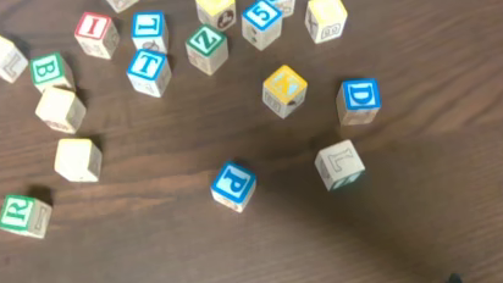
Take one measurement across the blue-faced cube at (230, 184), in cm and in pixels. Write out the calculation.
Actual size ≈ 3.2 cm
Endpoints: (218, 178), (252, 195)
Apparent size = √((252 - 218)² + (195 - 178)²) = 38 px
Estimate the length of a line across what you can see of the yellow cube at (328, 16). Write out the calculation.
Actual size ≈ 3.8 cm
Endpoints: (307, 24), (345, 11)
Apparent size = √((345 - 307)² + (24 - 11)²) = 40 px
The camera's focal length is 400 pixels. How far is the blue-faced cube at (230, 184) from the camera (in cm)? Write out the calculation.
Depth = focal length × actual size / apparent size = 400 × 3.2 / 38 = 33.7 cm
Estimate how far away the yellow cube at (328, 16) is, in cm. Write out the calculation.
Depth = focal length × actual size / apparent size = 400 × 3.8 / 40 = 38.0 cm
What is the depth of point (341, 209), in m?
0.359
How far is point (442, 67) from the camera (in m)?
0.398
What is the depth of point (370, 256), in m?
0.346
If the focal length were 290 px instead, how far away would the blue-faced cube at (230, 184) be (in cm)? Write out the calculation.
Depth = focal length × actual size / apparent size = 290 × 3.2 / 38 = 24.4 cm
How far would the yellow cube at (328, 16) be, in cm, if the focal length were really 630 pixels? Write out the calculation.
Depth = focal length × actual size / apparent size = 630 × 3.8 / 40 = 59.9 cm
